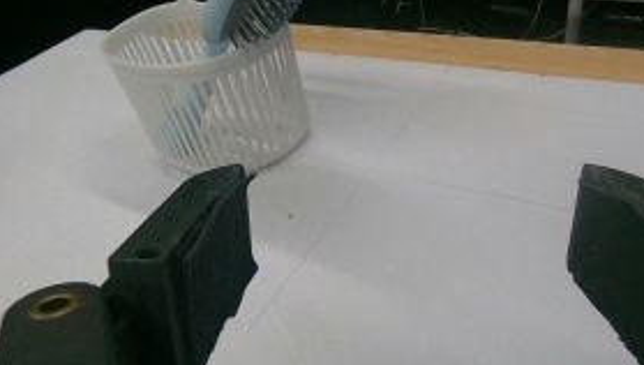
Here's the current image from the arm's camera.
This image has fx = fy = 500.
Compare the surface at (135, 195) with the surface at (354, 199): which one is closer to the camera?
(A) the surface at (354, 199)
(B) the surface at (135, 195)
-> A
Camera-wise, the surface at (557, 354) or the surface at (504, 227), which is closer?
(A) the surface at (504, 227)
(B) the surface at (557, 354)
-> B
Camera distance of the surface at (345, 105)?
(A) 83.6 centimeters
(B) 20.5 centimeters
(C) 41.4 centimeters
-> C
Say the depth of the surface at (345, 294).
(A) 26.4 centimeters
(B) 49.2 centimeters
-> A
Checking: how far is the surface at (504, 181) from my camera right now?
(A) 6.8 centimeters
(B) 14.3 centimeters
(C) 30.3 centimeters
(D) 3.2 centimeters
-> C
